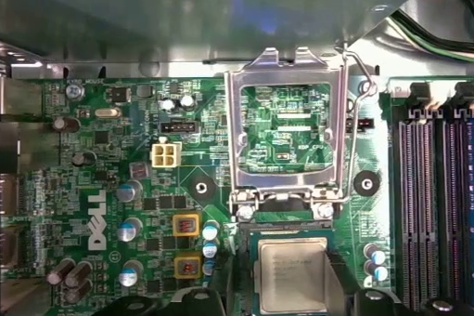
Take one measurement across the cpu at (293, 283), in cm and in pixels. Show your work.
True span ≈ 3.2 cm
Endpoints: (293, 240), (294, 312)
Span in the image = √((294 - 293)² + (312 - 240)²) = 72 px
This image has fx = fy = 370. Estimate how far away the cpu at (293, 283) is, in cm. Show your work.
Distance from the camera = focal length × true span / span in the image = 370 × 3.2 / 72 = 16.4 cm
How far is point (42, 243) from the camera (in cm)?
16.0
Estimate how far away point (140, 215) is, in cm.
16.3
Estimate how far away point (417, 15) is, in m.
0.182
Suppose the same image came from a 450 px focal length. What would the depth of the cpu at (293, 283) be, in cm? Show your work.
Distance from the camera = focal length × true span / span in the image = 450 × 3.2 / 72 = 20.0 cm
